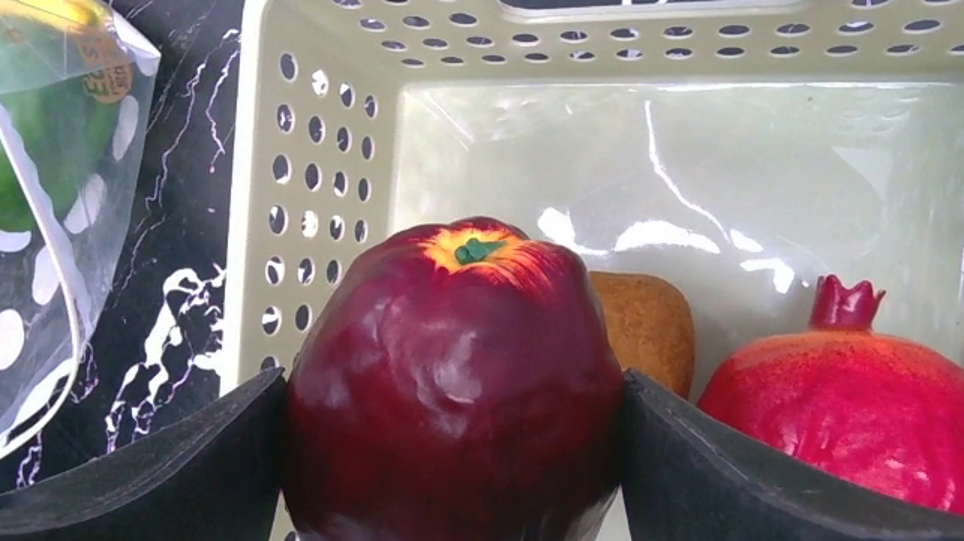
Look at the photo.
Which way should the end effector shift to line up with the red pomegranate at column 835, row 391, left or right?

Right.

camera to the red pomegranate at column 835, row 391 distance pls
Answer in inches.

Approx. 5.7 inches.

